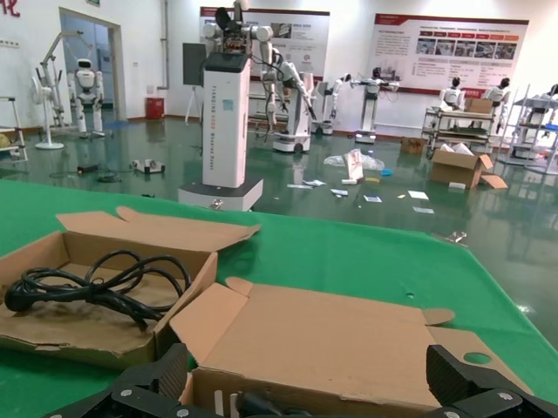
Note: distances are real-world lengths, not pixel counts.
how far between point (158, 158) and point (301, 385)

Best guess: 463.8 cm.

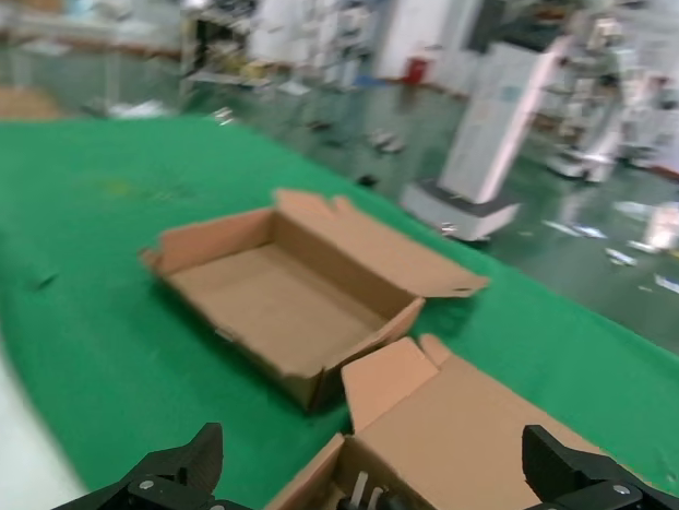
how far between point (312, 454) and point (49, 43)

Best guess: 547.7 cm.

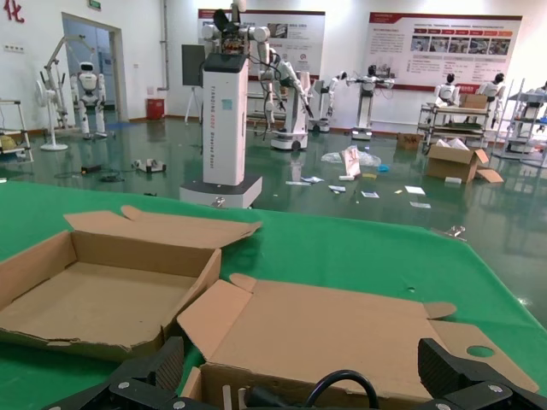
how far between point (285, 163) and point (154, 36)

Best guess: 412.5 cm.

